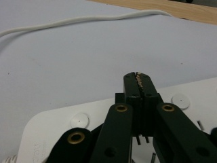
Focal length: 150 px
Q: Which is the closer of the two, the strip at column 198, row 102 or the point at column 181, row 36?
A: the strip at column 198, row 102
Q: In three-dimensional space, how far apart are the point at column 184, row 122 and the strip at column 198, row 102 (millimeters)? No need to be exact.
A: 72 millimetres
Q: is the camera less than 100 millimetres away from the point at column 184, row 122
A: yep
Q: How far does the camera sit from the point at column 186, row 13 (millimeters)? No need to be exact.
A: 283 millimetres
